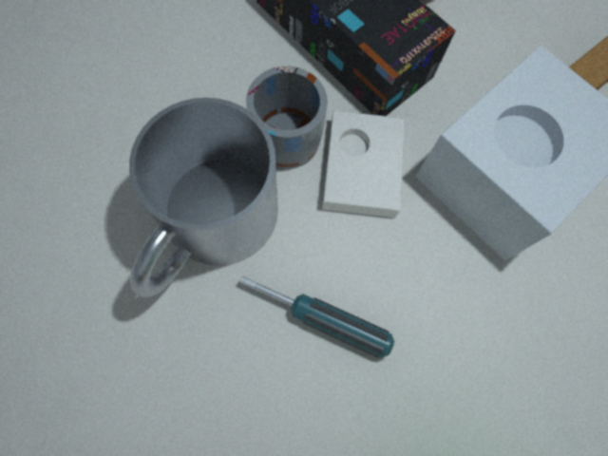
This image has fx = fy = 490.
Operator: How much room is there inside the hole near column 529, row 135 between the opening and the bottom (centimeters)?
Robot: Roughly 1.2 centimetres
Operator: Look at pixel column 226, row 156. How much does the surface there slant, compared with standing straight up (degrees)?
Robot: Roughly 2°
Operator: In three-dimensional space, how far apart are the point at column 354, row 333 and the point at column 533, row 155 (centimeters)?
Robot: Roughly 15.1 centimetres
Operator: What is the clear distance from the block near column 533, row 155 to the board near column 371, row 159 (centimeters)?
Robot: Roughly 1.2 centimetres
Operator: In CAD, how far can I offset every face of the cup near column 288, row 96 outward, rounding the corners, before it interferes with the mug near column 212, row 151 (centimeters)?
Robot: Roughly 0.6 centimetres
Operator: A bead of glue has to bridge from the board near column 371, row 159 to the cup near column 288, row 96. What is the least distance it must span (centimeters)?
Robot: Roughly 0.6 centimetres
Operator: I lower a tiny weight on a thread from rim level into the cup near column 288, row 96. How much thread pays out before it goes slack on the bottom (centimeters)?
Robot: Roughly 4.6 centimetres
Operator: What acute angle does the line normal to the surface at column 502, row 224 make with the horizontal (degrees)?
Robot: Roughly 0°
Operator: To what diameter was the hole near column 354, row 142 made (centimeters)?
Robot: Roughly 2.1 centimetres
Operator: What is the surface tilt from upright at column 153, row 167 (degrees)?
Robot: Roughly 0°
